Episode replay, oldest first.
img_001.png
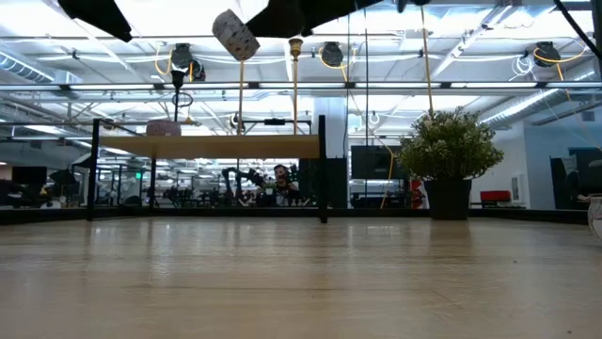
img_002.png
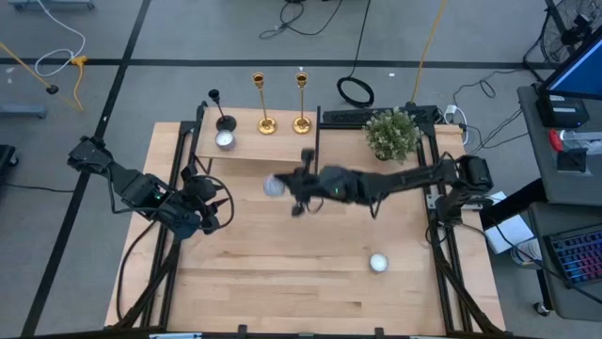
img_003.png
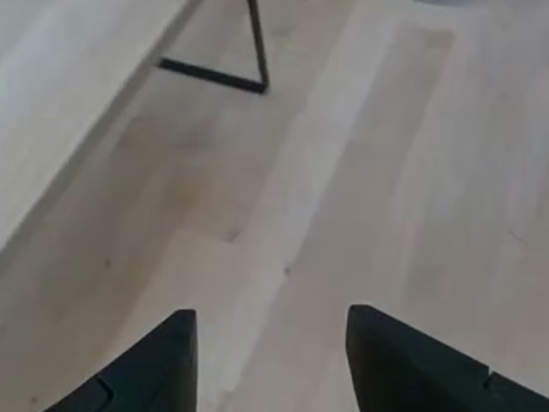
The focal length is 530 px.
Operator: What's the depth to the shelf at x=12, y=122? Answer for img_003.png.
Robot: 268 mm
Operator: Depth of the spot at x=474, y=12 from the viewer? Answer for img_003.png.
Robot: 487 mm
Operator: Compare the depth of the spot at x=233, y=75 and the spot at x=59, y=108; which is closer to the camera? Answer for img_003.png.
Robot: The spot at x=59, y=108
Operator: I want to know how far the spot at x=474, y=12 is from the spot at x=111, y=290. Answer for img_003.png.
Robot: 389 mm
